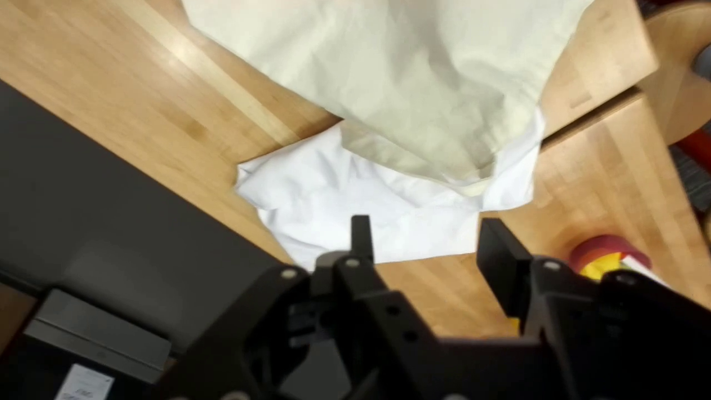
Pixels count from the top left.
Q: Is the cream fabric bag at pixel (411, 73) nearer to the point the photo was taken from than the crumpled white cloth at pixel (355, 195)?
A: Yes.
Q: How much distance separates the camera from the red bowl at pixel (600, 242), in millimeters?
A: Around 686mm.
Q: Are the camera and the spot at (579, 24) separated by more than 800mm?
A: No.
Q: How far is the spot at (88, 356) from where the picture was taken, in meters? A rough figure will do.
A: Around 2.11m.
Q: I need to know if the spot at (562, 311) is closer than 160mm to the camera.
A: Yes.
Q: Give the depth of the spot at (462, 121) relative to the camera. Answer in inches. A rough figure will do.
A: Around 18in.
